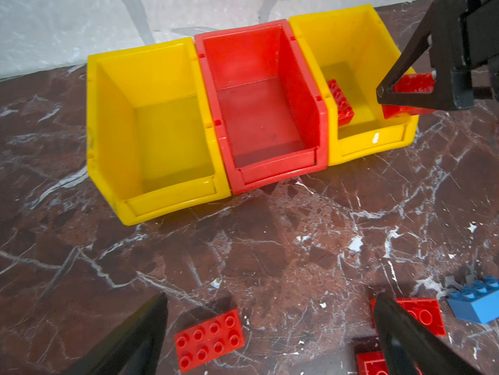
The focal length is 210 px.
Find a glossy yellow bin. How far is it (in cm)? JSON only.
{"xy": [156, 164], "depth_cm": 28.1}
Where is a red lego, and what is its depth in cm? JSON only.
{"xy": [212, 339], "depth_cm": 20.8}
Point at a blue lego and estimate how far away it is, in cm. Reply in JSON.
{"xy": [480, 303], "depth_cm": 21.5}
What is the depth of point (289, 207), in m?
0.272
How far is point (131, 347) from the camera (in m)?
0.071
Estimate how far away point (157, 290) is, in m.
0.237
